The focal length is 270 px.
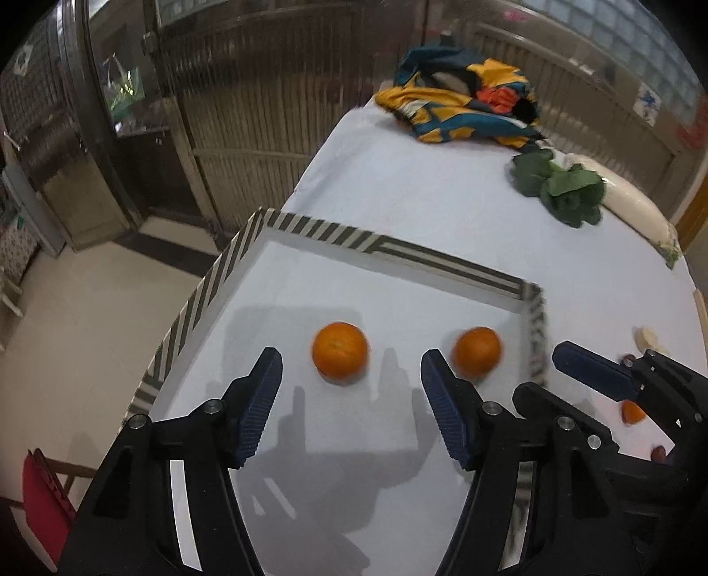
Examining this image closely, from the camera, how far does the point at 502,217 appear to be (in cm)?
25.7

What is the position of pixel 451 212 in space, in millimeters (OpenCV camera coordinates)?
(102, -79, 258)

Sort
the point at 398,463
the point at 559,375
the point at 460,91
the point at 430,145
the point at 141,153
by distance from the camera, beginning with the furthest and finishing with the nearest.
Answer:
1. the point at 141,153
2. the point at 460,91
3. the point at 430,145
4. the point at 559,375
5. the point at 398,463

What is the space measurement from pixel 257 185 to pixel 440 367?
0.919m

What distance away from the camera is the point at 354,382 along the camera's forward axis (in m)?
0.163

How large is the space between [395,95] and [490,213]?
219 mm

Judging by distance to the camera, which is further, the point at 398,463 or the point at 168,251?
the point at 168,251

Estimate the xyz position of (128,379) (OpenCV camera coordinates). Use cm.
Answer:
(-99.4, 40.0, 86.9)

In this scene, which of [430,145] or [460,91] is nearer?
[430,145]

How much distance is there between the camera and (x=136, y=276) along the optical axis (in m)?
1.173

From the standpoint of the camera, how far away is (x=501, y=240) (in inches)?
9.35

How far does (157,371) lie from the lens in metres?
0.129

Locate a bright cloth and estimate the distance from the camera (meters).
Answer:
(464,107), 0.316 meters

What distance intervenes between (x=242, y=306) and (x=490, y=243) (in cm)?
22.6

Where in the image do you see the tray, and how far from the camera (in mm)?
(442, 262), 182 mm

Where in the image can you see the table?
(442, 186)

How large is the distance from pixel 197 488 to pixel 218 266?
15.0 cm

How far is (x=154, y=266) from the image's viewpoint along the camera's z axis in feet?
3.971

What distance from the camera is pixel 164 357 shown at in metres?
0.135

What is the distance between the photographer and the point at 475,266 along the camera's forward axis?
6.83 inches
